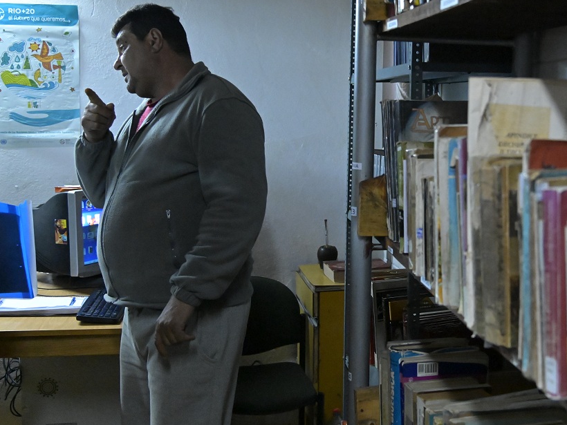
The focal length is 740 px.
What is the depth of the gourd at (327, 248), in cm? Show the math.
Edge pixels: (323, 220), (337, 259)
Real span ≈ 18.4 cm
Span in pixels = √((337 - 323)² + (259 - 220)²) = 41 px
Depth = focal length × real span / span in pixels = 740 × 18.4 / 41 = 332.1 cm
